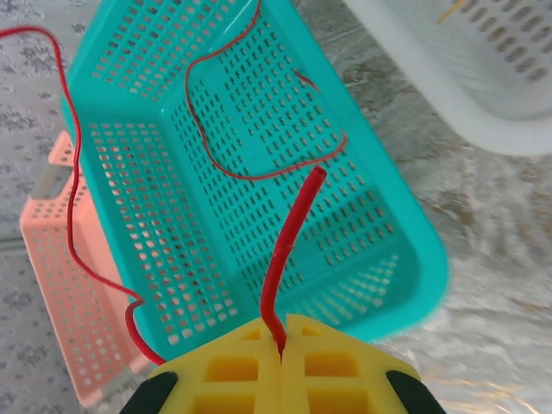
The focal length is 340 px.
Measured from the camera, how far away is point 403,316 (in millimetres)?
171

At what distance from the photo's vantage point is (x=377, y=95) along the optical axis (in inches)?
10.86

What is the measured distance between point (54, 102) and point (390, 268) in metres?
0.489

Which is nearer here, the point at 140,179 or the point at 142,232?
the point at 142,232

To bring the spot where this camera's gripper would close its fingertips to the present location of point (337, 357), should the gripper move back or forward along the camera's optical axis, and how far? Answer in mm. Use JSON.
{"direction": "back", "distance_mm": 22}

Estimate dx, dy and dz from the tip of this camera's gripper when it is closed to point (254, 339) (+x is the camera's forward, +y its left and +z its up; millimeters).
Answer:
(-13, 7, 4)

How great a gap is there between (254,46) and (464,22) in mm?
190

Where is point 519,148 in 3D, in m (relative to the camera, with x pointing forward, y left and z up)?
(0.140, -0.102, 0.025)

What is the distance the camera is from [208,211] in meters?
0.387

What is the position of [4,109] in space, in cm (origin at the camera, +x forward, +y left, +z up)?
(43.8, 35.8, 12.9)

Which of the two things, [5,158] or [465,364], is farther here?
[5,158]

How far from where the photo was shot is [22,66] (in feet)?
1.306

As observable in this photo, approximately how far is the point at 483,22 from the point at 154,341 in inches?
13.94

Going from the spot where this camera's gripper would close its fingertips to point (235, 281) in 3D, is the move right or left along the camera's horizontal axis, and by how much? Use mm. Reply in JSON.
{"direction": "left", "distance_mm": 46}

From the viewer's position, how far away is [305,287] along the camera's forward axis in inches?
12.61

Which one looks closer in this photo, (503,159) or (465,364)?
(503,159)

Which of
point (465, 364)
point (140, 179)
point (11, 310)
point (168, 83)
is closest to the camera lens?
point (465, 364)

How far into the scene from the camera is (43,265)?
0.493 metres

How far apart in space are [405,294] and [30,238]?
54.9cm

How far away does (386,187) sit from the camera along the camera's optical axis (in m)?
0.171

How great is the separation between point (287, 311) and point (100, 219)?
0.203 metres

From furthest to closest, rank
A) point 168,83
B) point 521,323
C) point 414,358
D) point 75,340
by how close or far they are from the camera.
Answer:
point 75,340 → point 168,83 → point 414,358 → point 521,323

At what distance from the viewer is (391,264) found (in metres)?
0.240

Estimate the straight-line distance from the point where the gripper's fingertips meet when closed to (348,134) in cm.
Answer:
12.1

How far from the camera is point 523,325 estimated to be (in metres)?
0.229

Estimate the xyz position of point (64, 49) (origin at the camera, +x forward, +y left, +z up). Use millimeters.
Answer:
(403, 257, 191)

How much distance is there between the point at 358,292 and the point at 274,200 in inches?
5.30
